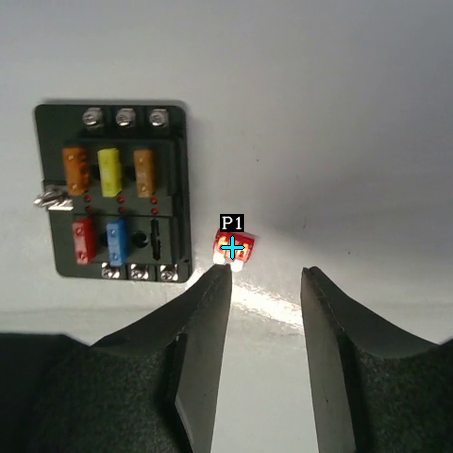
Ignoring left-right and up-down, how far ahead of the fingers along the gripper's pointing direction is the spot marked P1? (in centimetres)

Around 2.8 cm forward.

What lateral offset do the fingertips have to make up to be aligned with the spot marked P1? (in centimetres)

About 1.4 cm left, I think.

